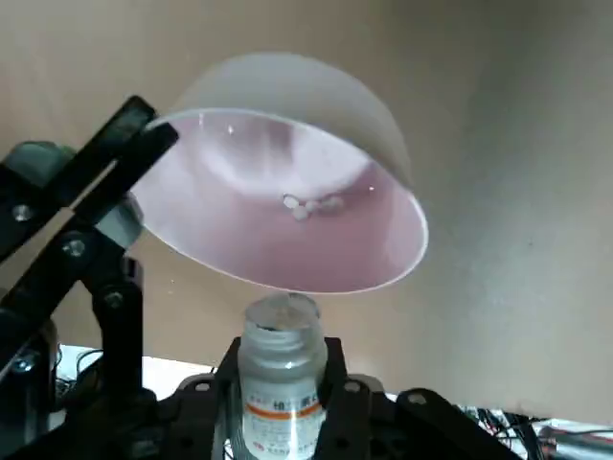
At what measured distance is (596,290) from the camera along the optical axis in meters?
0.367

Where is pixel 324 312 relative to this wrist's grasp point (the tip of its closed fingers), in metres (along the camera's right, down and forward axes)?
(0.029, 0.048, 0.319)

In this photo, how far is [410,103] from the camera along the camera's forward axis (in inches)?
11.72

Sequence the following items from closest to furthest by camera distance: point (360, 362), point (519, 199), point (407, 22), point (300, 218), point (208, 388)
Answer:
point (208, 388)
point (300, 218)
point (407, 22)
point (519, 199)
point (360, 362)

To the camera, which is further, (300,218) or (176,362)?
(176,362)

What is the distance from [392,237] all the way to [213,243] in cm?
9.0

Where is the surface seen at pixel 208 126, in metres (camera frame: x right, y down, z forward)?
(-0.045, -0.049, 0.167)

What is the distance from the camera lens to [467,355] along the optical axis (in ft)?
1.528

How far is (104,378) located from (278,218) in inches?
4.38

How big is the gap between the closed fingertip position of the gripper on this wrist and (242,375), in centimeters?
3.5

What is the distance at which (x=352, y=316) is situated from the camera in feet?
1.535

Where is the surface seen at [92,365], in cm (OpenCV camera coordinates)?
(-8.8, 5.3, 15.0)

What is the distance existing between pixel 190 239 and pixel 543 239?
1.059 feet

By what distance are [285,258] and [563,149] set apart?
0.249 metres

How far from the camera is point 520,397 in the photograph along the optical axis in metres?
0.495

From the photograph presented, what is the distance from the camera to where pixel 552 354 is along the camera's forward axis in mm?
434

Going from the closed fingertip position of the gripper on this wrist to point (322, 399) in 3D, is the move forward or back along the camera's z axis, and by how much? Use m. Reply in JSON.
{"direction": "back", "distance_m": 0.031}

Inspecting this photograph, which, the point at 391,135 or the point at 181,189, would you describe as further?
the point at 181,189

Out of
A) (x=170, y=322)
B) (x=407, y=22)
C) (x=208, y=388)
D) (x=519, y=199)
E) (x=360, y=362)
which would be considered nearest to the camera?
(x=208, y=388)

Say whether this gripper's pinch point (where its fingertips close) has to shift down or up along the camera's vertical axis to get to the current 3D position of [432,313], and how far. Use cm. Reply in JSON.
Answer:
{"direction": "down", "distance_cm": 4.2}

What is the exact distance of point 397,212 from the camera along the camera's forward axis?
16.1 cm

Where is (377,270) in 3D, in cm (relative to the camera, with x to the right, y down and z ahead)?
(3.2, 1.6, 17.2)

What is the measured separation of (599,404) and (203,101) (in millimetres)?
600

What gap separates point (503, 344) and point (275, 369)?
41.4cm

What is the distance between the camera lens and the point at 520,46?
0.258 metres

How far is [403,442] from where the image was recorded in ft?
0.316
